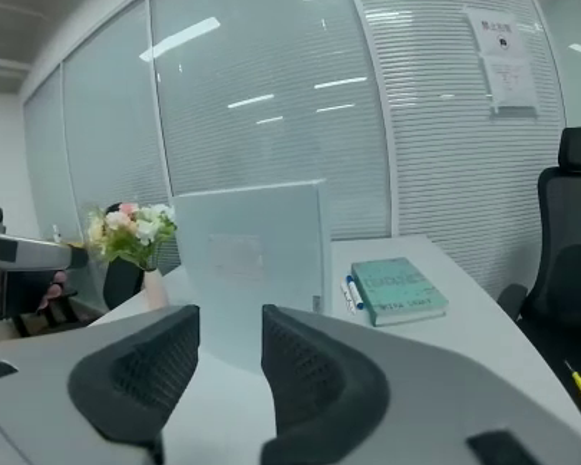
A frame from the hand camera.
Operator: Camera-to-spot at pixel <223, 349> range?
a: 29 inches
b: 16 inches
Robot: b
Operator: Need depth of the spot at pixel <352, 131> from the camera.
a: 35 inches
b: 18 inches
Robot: a
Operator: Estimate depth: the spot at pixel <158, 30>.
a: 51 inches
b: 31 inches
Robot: b
